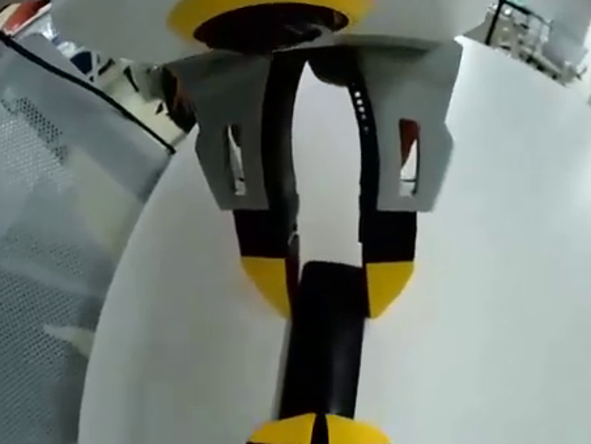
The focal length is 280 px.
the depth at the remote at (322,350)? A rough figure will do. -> Roughly 13 centimeters from the viewpoint.
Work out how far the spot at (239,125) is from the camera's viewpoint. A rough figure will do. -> About 9 centimeters from the camera.
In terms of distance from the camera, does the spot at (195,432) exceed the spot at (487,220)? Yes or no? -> no
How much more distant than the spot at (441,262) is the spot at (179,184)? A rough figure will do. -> Looks like 6 centimeters.
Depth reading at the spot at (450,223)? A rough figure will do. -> Close to 18 centimeters.
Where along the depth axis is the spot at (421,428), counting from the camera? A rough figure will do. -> The depth is 11 centimeters.
